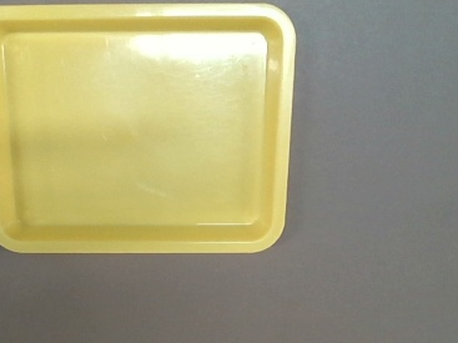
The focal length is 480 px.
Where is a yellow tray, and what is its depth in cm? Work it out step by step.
Pixel: (132, 121)
Opposite edges: (132, 5), (132, 251)
Size in pixels = 251 - 5 = 246 px
Actual size ≈ 26.0 cm
Depth = focal length × actual size / size in pixels = 480 × 26.0 / 246 = 50.7 cm
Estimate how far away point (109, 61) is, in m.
0.52
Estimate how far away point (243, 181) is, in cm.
55.1
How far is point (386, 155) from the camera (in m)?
0.54
